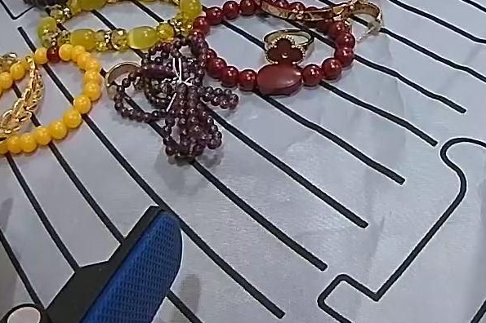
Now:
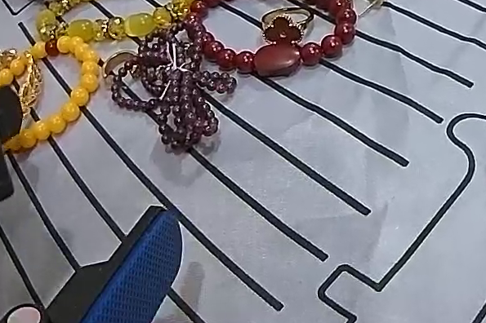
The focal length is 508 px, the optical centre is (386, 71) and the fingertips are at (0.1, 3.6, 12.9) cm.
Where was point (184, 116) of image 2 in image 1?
[189, 129]
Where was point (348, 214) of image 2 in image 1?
[347, 227]
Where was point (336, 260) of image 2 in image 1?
[335, 270]
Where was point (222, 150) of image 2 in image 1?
[224, 163]
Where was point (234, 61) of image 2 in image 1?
[236, 78]
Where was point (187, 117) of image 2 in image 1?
[192, 130]
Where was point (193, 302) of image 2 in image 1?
[195, 306]
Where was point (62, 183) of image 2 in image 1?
[63, 187]
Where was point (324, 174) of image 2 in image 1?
[324, 189]
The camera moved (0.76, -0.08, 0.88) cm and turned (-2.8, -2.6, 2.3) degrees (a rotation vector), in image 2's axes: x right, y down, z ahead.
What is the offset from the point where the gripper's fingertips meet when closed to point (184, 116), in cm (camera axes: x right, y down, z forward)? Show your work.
Match in image 1: (189, 129)
Lens distortion: noticeable, but triangulation still works here
Without the rotation = (189, 129) rotated by (2.8, 2.6, -2.3) degrees = (218, 110)
Disparity in x = 218 - 184 = 34 px
Pixels from centre = 218 - 386 = -168 px
Depth = (focal length * move right - pixels from centre * move ahead) / disparity = (508 * 0.76 - (-168) * 0.88) / 34 = (386.08 - (-147.84)) / 34 = 533.92 / 34 = 15.7 cm
Right of the camera: about -6.6 cm
Down from the camera: about 1.5 cm
From the fingertips = (right, down, depth) - fingertips = (-6.6, 1.5, 15.7) - (0.1, 3.6, 12.9) = (-6.7, -2.1, 2.8) cm
Between the fingers? no
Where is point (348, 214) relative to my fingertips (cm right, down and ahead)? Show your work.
Match in image 1: (347, 227)
Lens distortion: small
Without the rotation = (347, 227) rotated by (2.8, 2.6, -2.3) degrees = (376, 201)
Disparity in x = 376 - 348 = 28 px
Pixels from centre = 376 - 386 = -10 px
Depth = (focal length * move right - pixels from centre * move ahead) / disparity = (508 * 0.76 - (-10) * 0.88) / 28 = (386.08 - (-8.8)) / 28 = 394.88 / 28 = 14.1 cm
Right of the camera = (x - centre x) * depth / focal length = (348 - 386) * 14.1 / 508 = -1.1 cm
Down from the camera = (y - centre y) * depth / focal length = (214 - 71) * 14.1 / 508 = 4.0 cm
From the fingertips = (right, down, depth) - fingertips = (-1.1, 4.0, 14.1) - (0.1, 3.6, 12.9) = (-1.2, 0.4, 1.2) cm
Between the fingers? maybe
